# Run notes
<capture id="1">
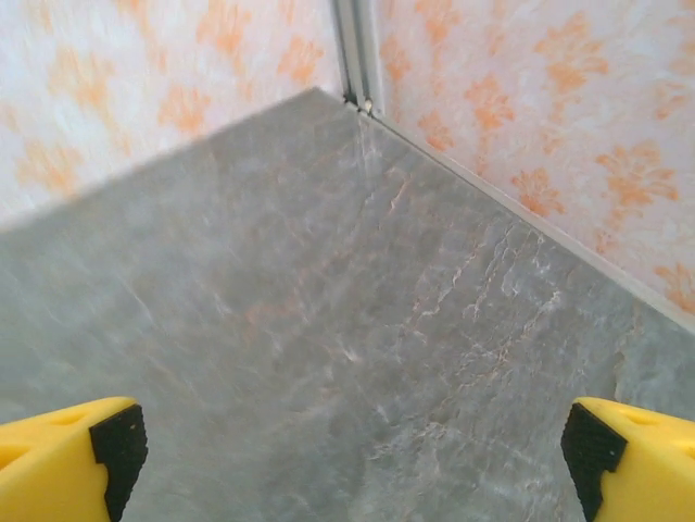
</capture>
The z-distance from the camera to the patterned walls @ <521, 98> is 336mm.
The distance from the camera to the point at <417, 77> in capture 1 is 442mm.
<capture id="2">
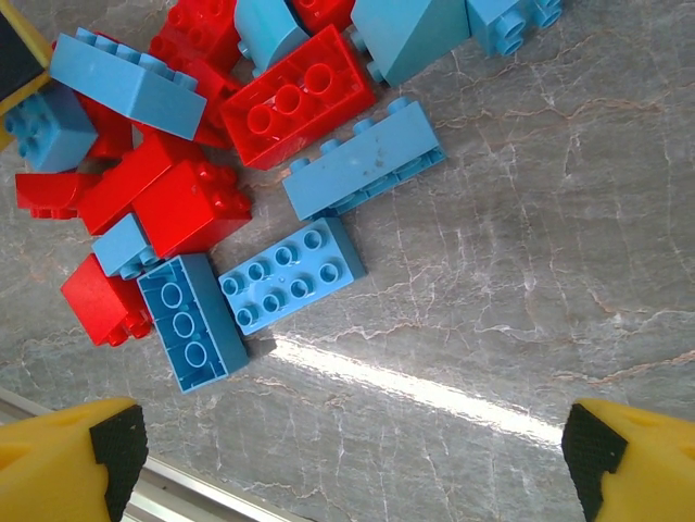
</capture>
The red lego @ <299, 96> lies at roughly 185mm from the camera.
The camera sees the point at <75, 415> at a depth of 80mm.
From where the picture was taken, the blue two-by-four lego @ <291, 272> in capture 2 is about 193mm away.
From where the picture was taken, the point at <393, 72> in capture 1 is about 476mm away.
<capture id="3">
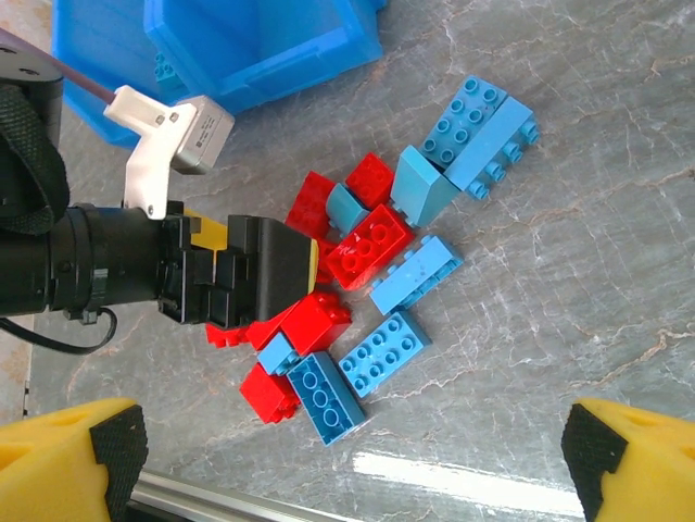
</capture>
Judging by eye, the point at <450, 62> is 323mm from the camera.
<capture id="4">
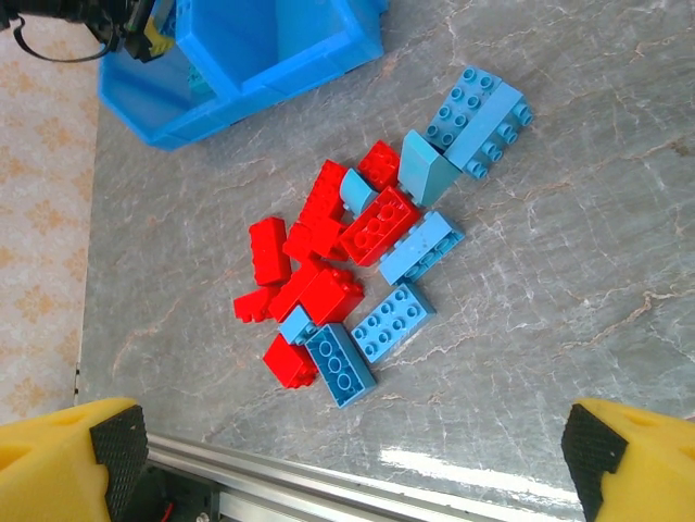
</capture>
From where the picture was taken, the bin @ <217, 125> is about 462mm away.
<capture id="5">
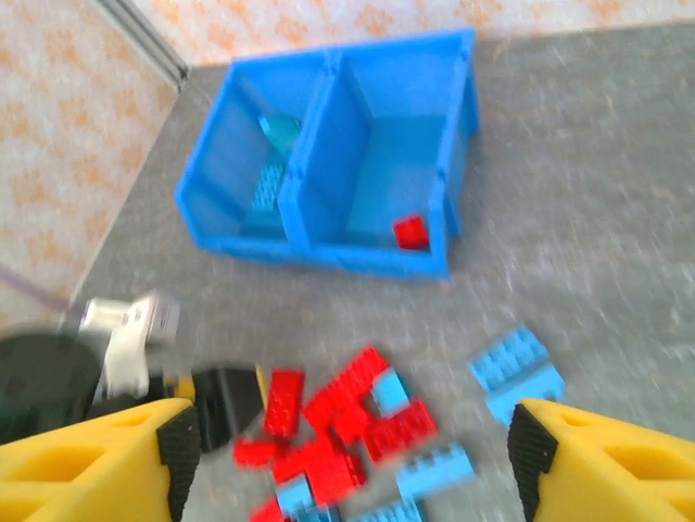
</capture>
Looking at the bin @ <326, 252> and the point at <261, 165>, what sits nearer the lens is the bin @ <326, 252>.
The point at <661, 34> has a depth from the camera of 467mm.
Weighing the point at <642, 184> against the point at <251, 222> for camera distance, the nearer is the point at <642, 184>.
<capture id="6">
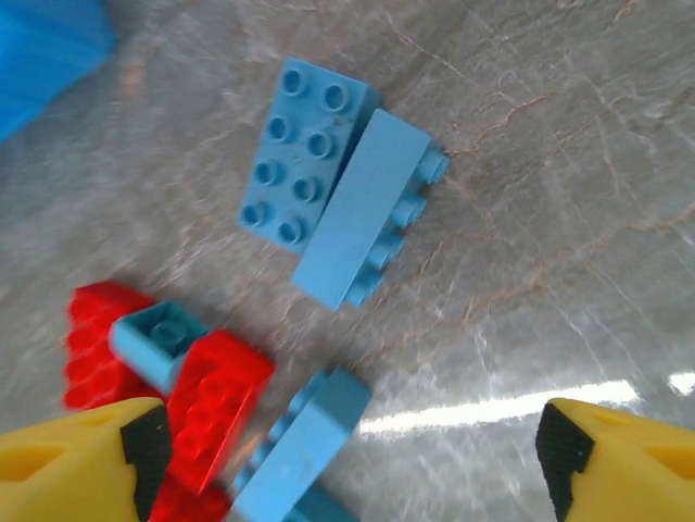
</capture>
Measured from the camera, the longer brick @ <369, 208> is 132mm away.
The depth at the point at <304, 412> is 152mm.
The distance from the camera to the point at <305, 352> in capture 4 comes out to 374mm.
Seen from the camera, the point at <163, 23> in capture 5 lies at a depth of 728mm.
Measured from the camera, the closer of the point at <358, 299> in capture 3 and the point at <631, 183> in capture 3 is the point at <631, 183> in capture 3.
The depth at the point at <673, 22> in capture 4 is 268mm.
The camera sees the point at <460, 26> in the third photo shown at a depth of 321mm.
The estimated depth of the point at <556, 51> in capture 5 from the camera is 507mm.
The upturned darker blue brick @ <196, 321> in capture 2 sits 210mm from the camera.
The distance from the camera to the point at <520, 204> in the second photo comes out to 176mm.
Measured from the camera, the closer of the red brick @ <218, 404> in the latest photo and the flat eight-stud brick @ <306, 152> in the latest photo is the flat eight-stud brick.
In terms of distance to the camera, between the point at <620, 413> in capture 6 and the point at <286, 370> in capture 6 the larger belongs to the point at <286, 370> in capture 6.
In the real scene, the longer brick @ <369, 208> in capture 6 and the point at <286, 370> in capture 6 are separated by 93mm, point to point.
